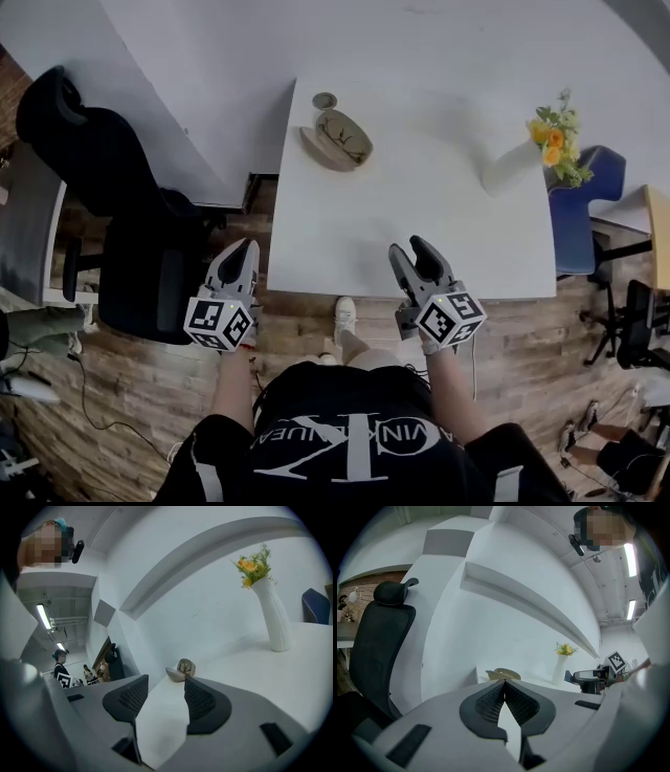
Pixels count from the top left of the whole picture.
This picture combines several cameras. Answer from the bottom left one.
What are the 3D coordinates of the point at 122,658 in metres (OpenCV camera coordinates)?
(-0.491, 0.231, 0.803)

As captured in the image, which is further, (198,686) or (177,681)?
(177,681)

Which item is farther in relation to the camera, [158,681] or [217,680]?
[158,681]

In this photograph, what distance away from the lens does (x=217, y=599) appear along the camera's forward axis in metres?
0.448

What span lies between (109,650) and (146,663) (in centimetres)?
38.6

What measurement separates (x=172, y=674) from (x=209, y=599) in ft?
1.740

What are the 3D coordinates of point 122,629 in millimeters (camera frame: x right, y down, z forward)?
(-440, -81, 720)

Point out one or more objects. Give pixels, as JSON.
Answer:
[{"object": "small open glasses case", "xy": [182, 669]}]

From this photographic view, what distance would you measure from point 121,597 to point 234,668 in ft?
3.364

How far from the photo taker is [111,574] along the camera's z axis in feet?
2.597

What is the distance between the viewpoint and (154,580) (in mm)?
613

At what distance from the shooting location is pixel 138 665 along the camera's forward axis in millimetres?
693

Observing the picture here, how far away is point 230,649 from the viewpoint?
14.96 inches

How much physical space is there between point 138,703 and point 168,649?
0.626 meters

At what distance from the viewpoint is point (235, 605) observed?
1.289 ft

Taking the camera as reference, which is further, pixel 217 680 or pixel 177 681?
pixel 177 681

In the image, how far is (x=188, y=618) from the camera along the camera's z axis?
1.883 ft

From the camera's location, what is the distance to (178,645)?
649 millimetres
